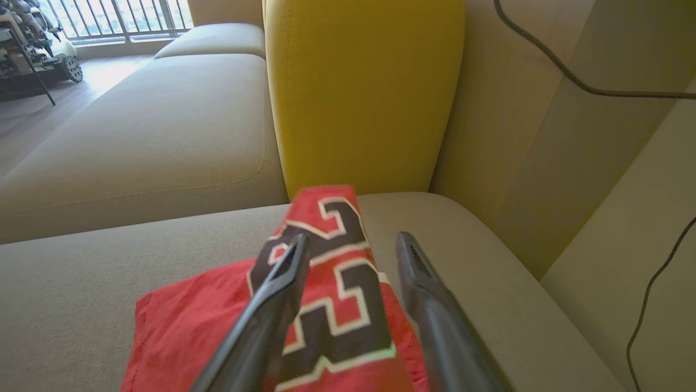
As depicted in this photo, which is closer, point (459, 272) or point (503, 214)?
point (459, 272)

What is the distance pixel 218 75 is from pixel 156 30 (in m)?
2.940

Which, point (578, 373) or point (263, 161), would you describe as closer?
point (578, 373)

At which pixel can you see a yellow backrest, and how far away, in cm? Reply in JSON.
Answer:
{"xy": [365, 92], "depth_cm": 42.3}

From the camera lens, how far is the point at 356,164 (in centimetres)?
50.2

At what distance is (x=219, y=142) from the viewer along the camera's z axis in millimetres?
598

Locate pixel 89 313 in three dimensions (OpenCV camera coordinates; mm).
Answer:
(-258, 95, 256)

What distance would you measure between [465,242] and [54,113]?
8.174ft

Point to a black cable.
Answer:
(571,71)

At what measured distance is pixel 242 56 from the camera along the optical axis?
1289mm

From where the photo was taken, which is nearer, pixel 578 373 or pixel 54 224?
pixel 578 373

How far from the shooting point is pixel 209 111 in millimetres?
732

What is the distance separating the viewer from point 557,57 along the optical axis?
11.46 inches

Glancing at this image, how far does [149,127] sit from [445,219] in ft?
2.323

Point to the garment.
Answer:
[184,321]

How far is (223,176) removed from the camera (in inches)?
20.89

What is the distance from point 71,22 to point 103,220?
12.600ft

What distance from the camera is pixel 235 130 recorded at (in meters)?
0.652

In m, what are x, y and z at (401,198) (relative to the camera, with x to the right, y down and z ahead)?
(0.091, -0.032, 0.459)

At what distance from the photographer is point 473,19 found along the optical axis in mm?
386
